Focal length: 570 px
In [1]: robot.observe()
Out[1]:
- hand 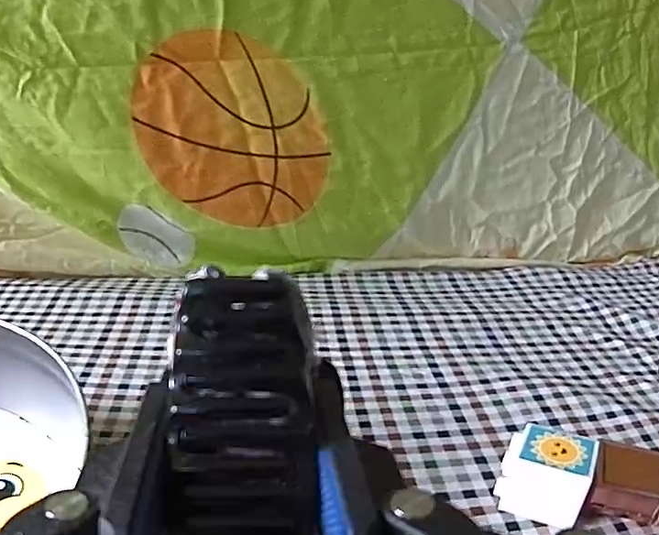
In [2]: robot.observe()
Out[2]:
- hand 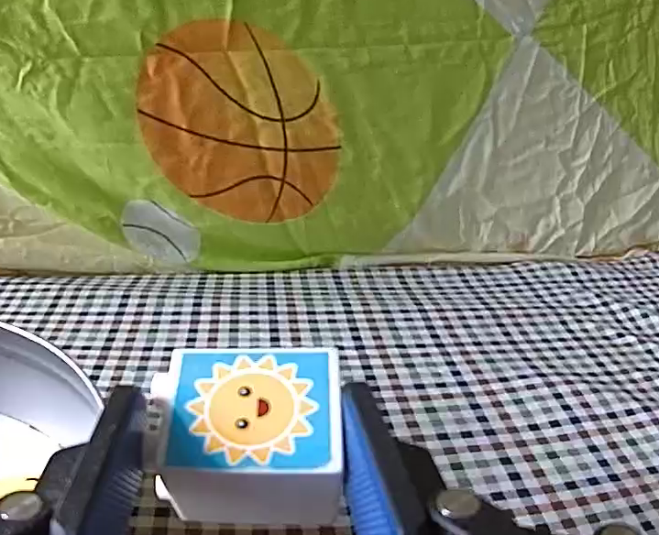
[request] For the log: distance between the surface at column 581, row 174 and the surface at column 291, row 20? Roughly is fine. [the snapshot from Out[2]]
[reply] 302 mm
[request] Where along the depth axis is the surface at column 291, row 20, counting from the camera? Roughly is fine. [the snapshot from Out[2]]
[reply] 383 mm
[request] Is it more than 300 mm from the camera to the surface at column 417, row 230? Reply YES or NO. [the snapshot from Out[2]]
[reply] YES
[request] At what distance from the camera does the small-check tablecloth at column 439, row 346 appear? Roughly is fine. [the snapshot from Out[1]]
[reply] 384 mm
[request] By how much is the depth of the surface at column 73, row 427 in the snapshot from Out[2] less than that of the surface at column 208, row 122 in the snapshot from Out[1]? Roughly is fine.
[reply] 190 mm
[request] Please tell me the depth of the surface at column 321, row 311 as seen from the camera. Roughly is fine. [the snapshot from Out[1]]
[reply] 427 mm
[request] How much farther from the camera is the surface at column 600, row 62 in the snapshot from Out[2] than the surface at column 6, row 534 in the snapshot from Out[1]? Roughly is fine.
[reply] 394 mm
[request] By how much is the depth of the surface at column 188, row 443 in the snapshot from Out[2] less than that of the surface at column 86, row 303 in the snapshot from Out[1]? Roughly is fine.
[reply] 303 mm
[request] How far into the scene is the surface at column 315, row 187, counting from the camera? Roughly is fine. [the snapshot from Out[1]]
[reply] 447 mm
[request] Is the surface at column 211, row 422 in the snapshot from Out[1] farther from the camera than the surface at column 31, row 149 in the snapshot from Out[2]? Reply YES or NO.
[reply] NO
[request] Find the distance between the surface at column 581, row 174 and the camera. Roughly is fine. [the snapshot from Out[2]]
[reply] 492 mm
